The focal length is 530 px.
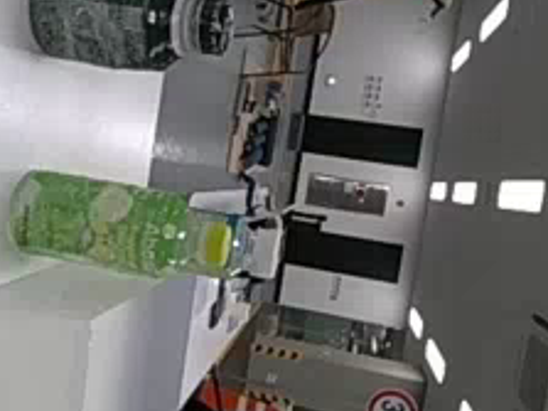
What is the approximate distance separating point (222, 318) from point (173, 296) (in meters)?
1.284

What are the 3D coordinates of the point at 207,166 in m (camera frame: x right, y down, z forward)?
(-0.560, -0.330, 4.417)

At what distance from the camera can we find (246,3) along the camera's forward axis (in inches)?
176.40

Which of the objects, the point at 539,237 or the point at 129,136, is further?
the point at 539,237

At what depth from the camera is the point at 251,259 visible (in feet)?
1.425

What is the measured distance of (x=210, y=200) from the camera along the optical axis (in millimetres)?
1430

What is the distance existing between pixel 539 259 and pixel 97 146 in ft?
15.993

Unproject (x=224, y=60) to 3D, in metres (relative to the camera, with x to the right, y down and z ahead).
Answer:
(-0.406, -1.184, 4.302)

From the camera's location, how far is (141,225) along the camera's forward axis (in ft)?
1.154

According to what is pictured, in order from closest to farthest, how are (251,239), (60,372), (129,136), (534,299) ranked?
1. (60,372)
2. (251,239)
3. (129,136)
4. (534,299)

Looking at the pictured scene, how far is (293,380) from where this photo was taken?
27.730 feet

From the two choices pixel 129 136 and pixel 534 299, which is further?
pixel 534 299

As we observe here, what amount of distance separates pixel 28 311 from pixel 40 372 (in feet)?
0.128

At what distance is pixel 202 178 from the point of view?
14.372 ft

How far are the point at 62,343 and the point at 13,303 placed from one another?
47 mm

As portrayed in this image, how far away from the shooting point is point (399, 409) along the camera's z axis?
4976 millimetres

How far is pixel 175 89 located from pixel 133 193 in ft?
10.506

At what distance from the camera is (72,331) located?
314mm

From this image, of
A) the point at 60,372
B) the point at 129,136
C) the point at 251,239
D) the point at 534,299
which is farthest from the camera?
the point at 534,299

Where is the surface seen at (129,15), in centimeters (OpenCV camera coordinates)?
(-9.2, -12.0, 32.9)

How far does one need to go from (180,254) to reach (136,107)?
10.26 inches

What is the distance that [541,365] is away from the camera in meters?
4.182
